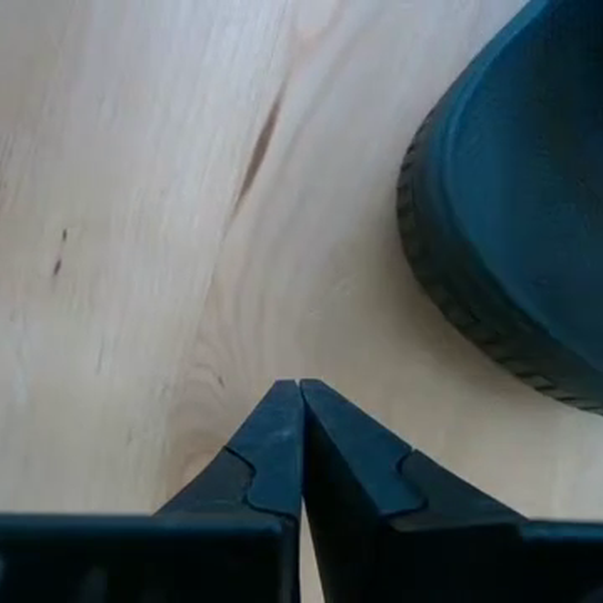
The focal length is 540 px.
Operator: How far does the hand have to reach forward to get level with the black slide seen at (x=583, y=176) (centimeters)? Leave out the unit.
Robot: 2.4
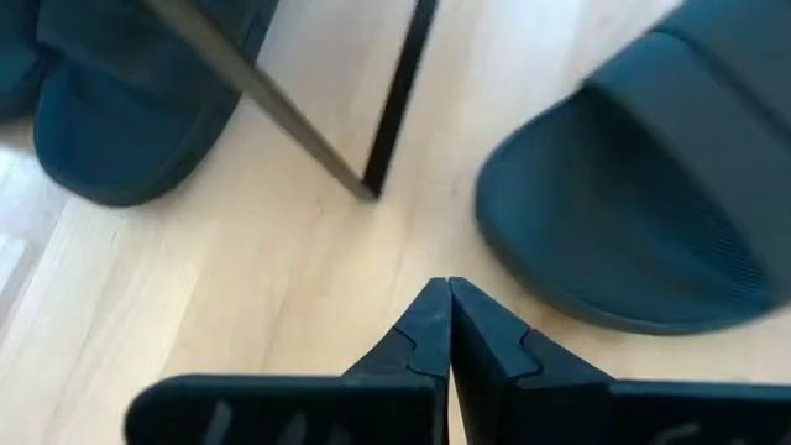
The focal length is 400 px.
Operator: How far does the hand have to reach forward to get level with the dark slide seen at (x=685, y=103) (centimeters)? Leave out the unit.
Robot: 3.2
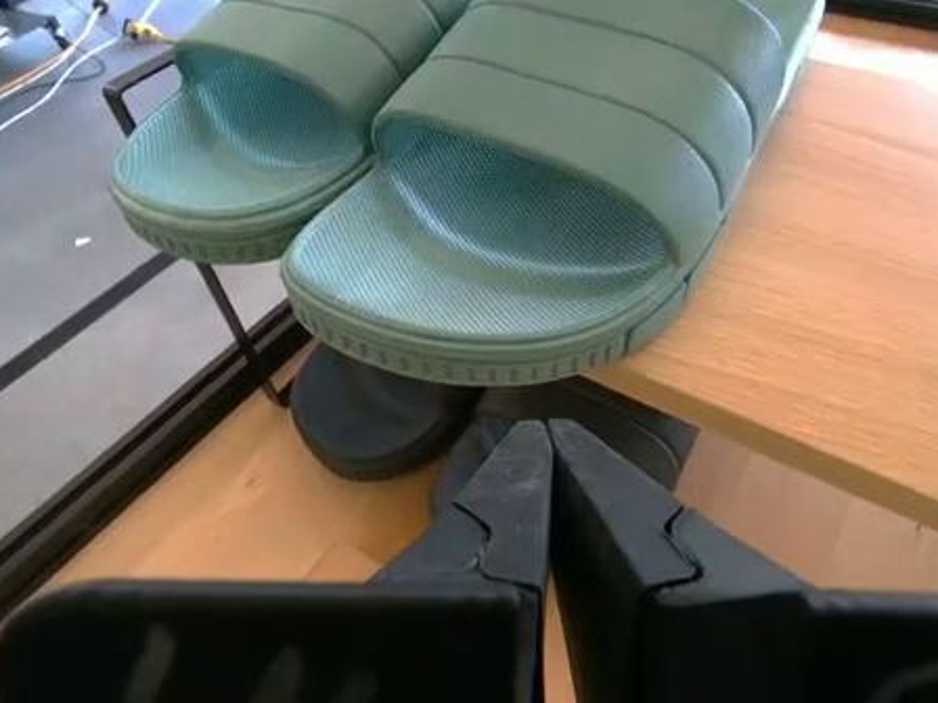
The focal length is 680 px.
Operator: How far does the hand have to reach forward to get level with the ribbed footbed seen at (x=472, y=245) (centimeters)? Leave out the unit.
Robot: 8.4
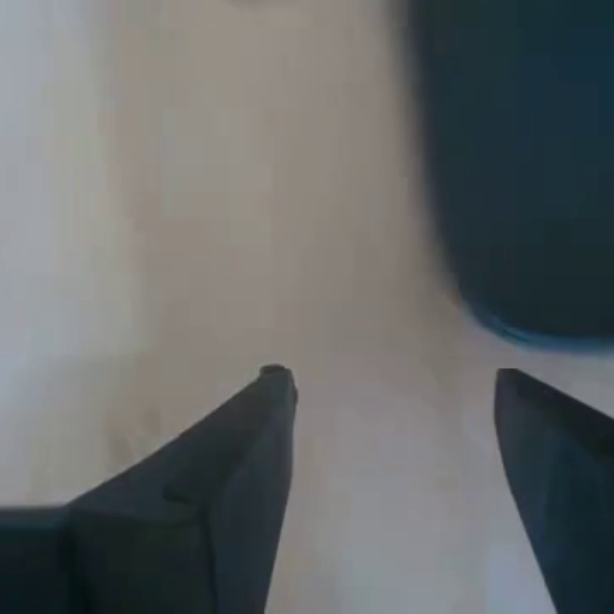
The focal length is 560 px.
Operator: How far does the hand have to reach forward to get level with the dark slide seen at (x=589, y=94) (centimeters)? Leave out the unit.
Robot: 6.8
